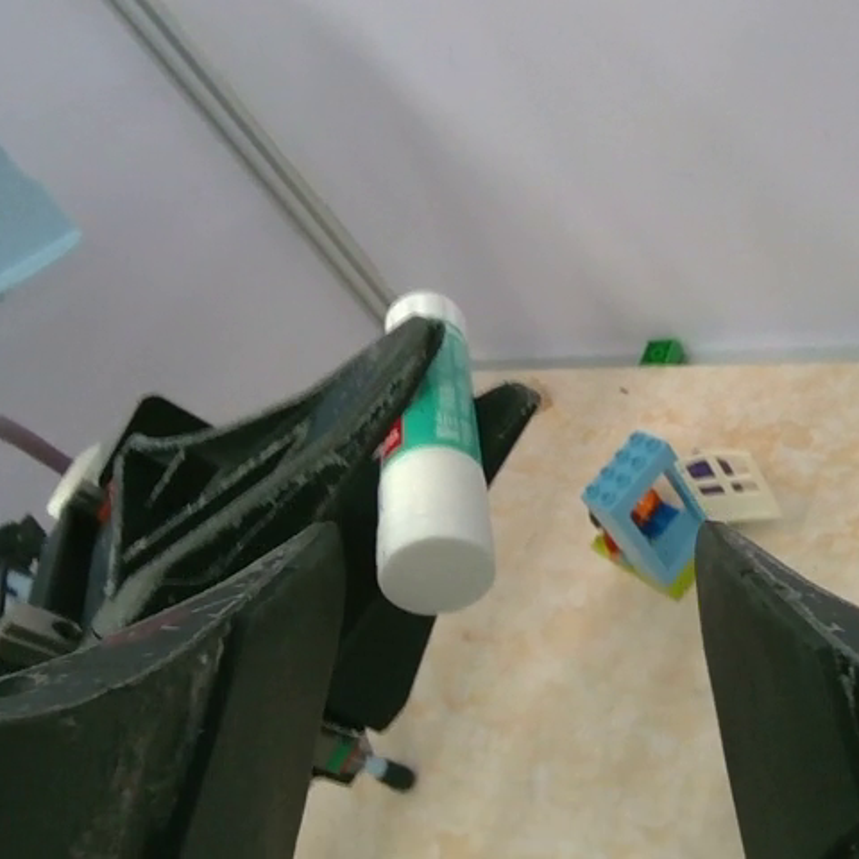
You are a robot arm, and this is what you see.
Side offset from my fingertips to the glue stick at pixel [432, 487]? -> 0.015 m left.
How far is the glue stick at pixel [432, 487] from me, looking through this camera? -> 0.132 m.
